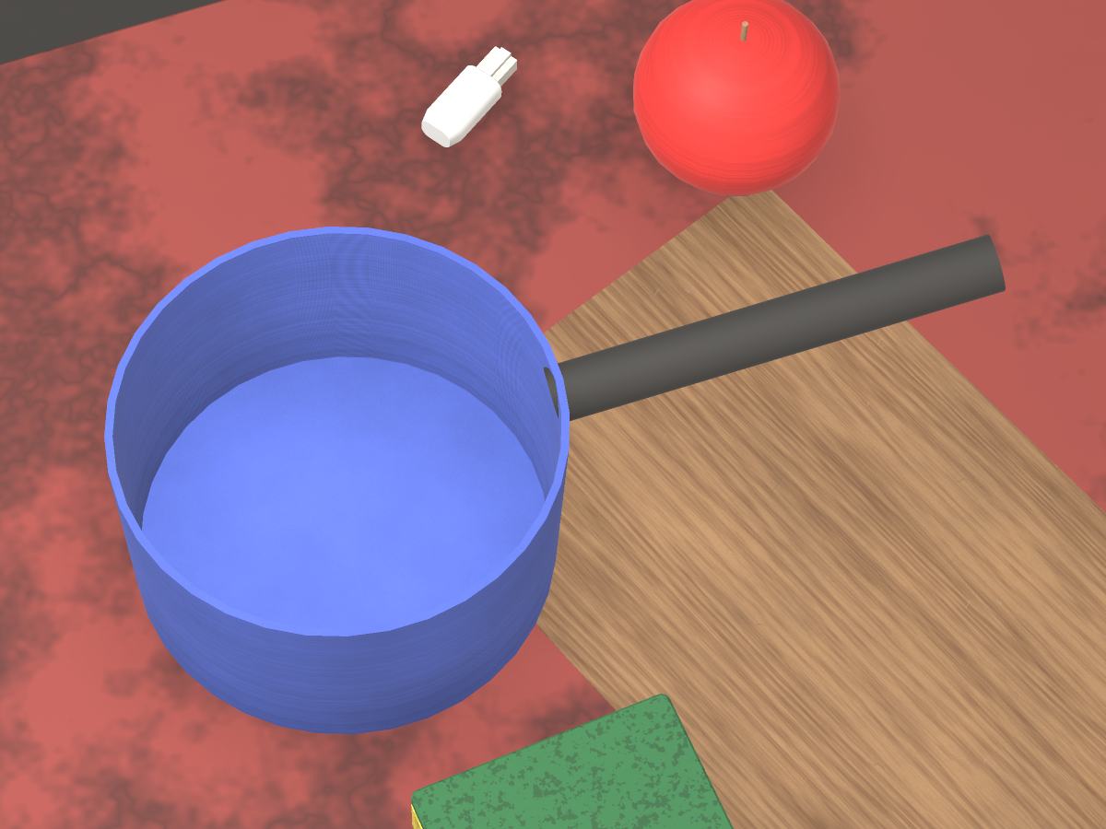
Q: Distance, pixel (405,362) to pixel (771,341)? (in m) A rough figure will do. Use a full sentence.
A: Measured in 3D, the distance from pixel (405,362) to pixel (771,341) is 0.2 meters.
Q: Depth estimate for the pot seen at (394,458), please. (in m) A rough figure will do. Use a full sentence.
A: Measured from the camera, the pot seen at (394,458) is 1.3 meters away.
Q: From this vantage point, how far off is pixel (771,341)? (in m) A rough figure will do. Tell me briefly.
A: The scene depth at pixel (771,341) is 1.2 meters.
Q: If I'm looking through this camera, how far away is the plug seen at (468,98)? (in m) A rough figure will do. Use a full sentence.
A: The estimated depth of the plug seen at (468,98) from the camera is 1.4 meters.
Q: Are the camera and pixel (35,612) more than 2 meters apart?
A: Nope
Q: Give me the depth of pixel (554,128). (in m) A rough figure will do. Use a full sentence.
A: The estimated depth of pixel (554,128) from the camera is 1.4 meters.
